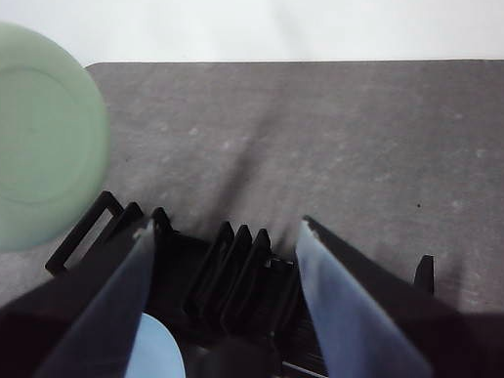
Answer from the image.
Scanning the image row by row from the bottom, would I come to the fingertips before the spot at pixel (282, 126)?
Yes.
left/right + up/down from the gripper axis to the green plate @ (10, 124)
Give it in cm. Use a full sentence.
To center the green plate @ (10, 124) on the tool axis, the gripper moves 15.6 centimetres left and 3.1 centimetres down.
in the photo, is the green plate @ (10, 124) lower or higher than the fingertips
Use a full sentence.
The green plate @ (10, 124) is higher in the photo.
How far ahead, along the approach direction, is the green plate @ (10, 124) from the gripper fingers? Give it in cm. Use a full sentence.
In the pointing direction, the distance still to close between the jaws and the green plate @ (10, 124) is 18.7 centimetres.
